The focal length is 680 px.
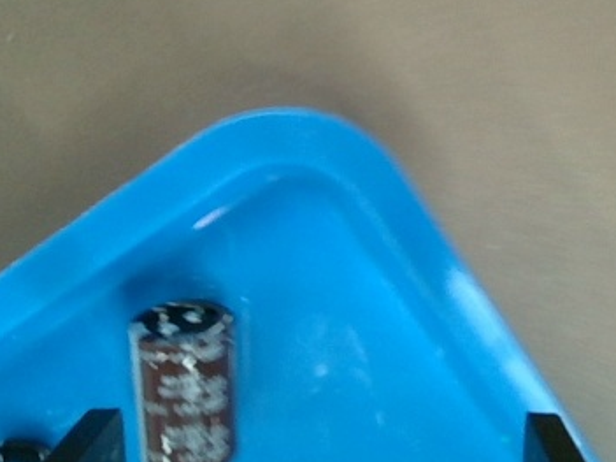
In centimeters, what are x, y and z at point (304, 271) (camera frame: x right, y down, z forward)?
(-0.1, 1.3, 21.7)

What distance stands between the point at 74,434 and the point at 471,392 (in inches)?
5.19

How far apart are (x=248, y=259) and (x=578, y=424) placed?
12.7 cm

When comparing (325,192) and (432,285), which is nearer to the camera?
(432,285)

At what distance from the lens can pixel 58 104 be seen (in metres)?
0.207

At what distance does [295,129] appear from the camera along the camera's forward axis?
0.172 meters

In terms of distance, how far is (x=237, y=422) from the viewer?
9.23 inches

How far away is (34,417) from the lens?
0.770 ft

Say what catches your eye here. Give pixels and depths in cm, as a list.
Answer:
- dark brown electrolytic capacitor [186, 390]: 20.0 cm

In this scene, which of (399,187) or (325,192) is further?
(325,192)

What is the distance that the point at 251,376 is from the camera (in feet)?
0.751

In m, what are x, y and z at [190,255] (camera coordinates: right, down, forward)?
(-0.036, 0.007, 0.215)

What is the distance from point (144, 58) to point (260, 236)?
63mm

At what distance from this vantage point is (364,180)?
0.176m

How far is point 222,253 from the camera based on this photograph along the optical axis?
0.215 m

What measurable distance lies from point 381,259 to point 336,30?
7.0 centimetres

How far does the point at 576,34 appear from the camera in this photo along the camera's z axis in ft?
0.633
